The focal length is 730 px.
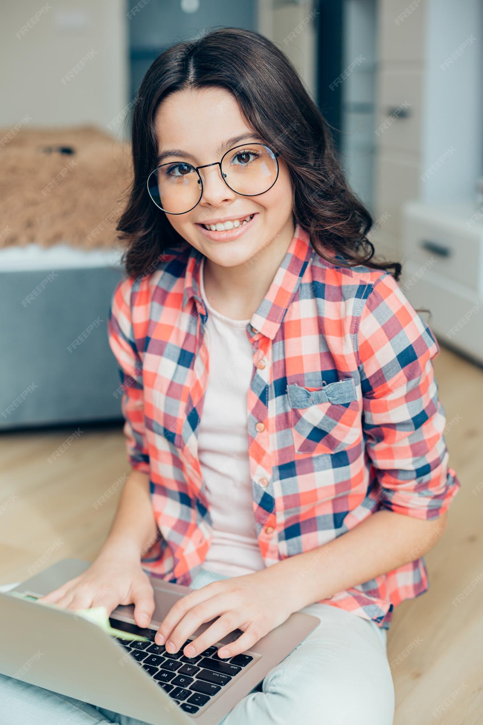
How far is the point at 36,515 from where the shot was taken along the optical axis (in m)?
1.57

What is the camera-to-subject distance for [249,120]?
0.80 m

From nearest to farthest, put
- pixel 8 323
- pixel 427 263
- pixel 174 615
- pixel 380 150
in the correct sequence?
pixel 174 615 < pixel 8 323 < pixel 427 263 < pixel 380 150

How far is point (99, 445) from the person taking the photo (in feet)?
6.11

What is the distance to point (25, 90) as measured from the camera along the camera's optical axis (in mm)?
4402

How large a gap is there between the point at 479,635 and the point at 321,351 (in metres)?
0.59

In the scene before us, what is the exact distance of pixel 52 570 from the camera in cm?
98

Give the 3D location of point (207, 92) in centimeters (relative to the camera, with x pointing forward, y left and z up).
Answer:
(80, 4, 29)

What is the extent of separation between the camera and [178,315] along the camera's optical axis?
3.13ft

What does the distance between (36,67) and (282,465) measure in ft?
13.6

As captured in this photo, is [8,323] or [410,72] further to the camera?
[410,72]

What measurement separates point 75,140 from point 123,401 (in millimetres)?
2212

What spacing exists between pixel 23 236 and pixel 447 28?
1.69m

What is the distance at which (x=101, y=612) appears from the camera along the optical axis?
83 cm

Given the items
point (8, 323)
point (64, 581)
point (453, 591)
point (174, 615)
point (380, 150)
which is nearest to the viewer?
point (174, 615)

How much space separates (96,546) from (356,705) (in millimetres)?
808

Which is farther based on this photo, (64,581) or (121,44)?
(121,44)

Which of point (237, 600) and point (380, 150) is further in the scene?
point (380, 150)

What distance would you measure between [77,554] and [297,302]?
80 centimetres

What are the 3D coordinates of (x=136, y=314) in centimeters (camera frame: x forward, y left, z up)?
(98, 14, 6)

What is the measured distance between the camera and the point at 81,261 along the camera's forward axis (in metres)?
1.78

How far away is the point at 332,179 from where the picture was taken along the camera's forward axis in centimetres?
89

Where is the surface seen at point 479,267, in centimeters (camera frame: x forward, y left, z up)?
(213, -69, 28)
